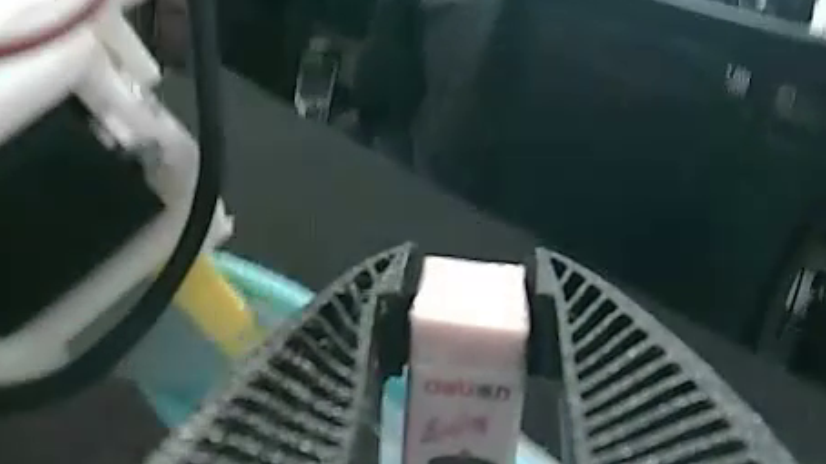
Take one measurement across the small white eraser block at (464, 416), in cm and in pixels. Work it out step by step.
True size ~ 1.8 cm
Edges: (402, 413), (520, 419)
Size in pixels = sqrt((520 - 402)**2 + (419 - 413)**2) = 118 px
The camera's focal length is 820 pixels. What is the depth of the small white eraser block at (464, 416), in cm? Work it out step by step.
Distance = focal length * true size / size in pixels = 820 * 1.8 / 118 = 12.5 cm
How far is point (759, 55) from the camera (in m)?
0.685
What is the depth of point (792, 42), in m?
0.677
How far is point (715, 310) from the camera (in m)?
0.759
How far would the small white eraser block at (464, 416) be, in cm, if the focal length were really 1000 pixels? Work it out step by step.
Distance = focal length * true size / size in pixels = 1000 * 1.8 / 118 = 15.3 cm
